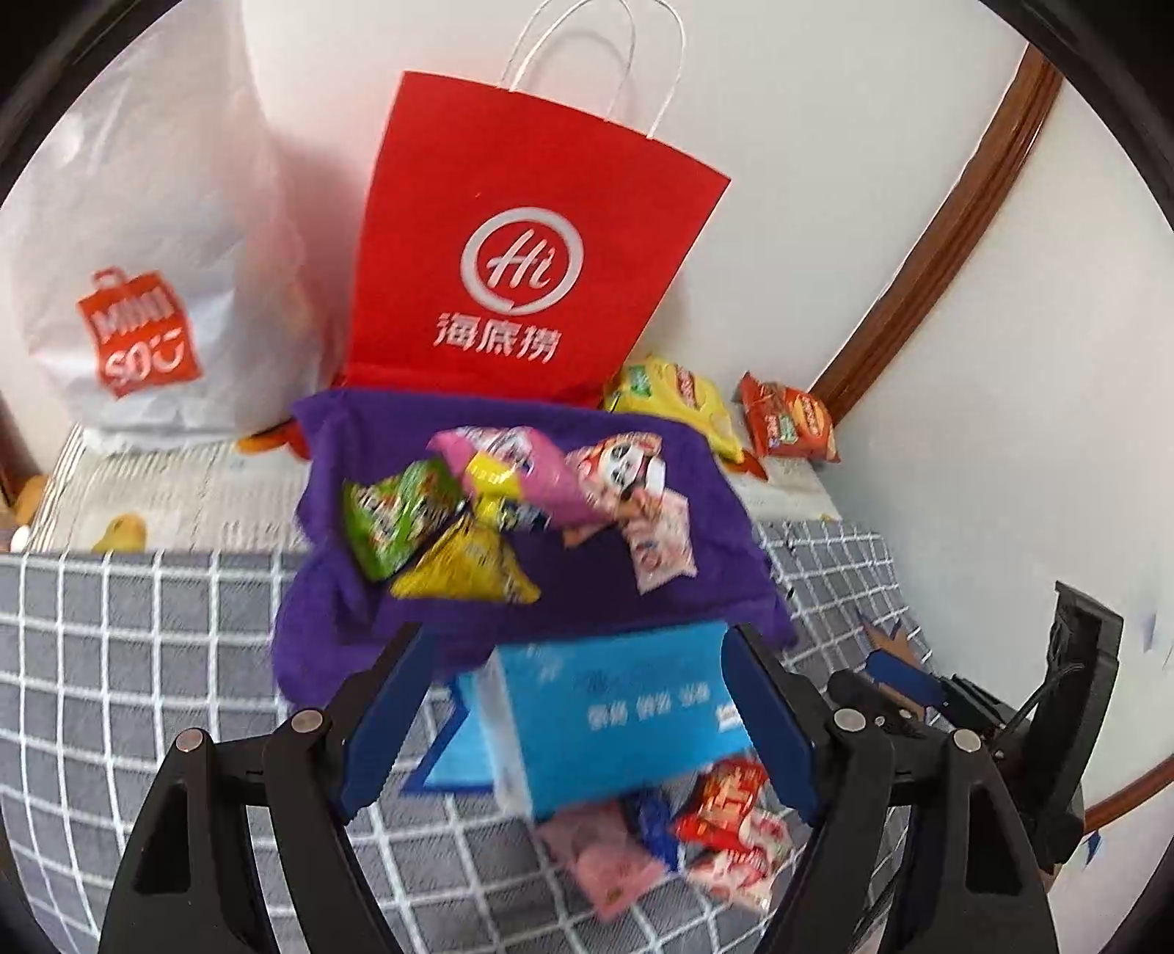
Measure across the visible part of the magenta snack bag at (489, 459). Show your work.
Physical size ≈ 11.0 cm
Endpoints: (431, 440), (583, 490)
Size in the image = √((583 - 431)² + (490 - 440)²) = 160 px
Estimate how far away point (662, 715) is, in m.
0.221
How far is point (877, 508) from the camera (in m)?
0.621
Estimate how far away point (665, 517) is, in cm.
36.7
